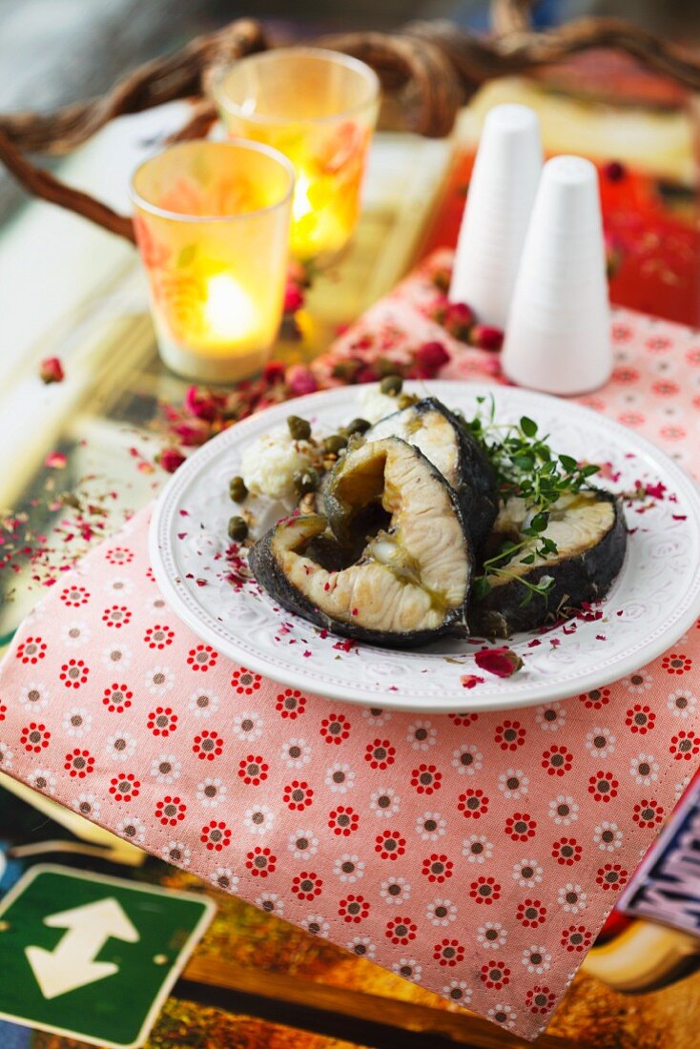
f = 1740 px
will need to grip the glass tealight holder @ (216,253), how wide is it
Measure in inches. 2.2
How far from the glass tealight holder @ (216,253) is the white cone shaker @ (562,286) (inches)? 5.1
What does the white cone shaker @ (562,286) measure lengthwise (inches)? 3.4
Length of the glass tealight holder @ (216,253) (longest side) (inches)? 3.6
